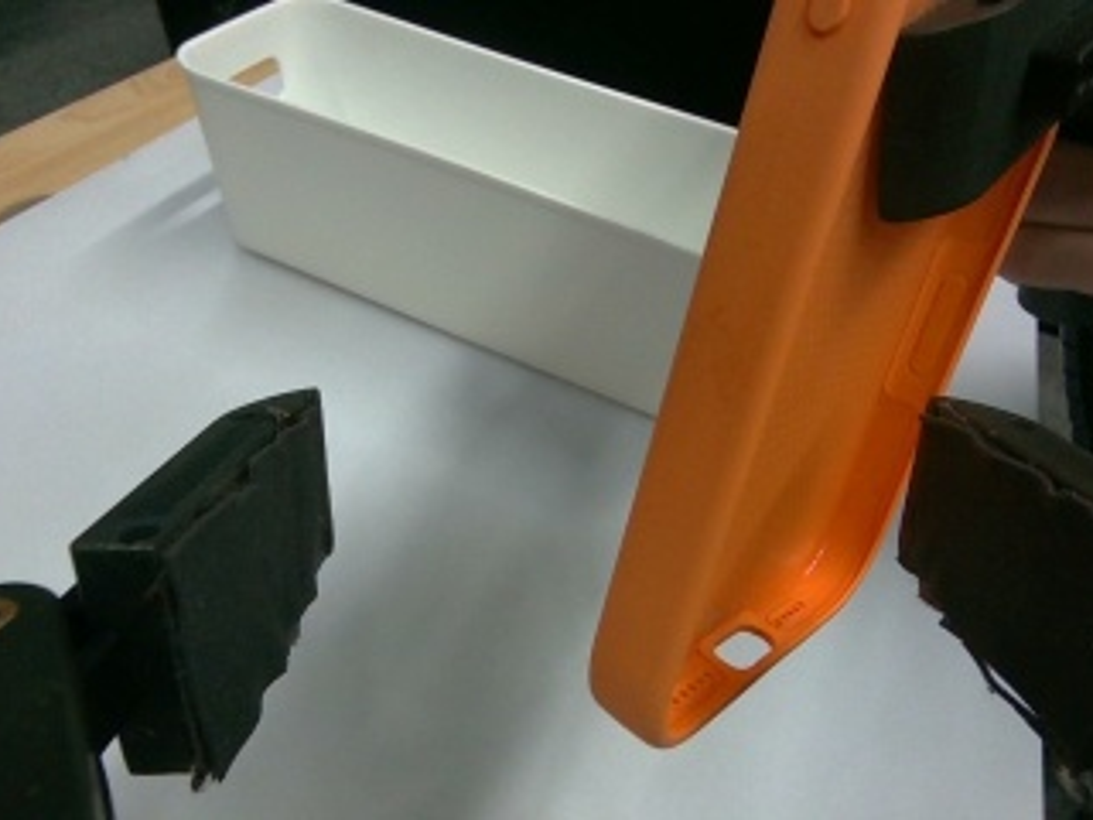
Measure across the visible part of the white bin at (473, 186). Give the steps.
Actual span ≈ 12.6 cm
Edges: (392, 305), (478, 49)
Apparent span = √((478 - 392)² + (305 - 49)²) = 270 px
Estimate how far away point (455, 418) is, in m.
0.318
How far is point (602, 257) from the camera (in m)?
0.277
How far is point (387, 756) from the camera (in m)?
0.226
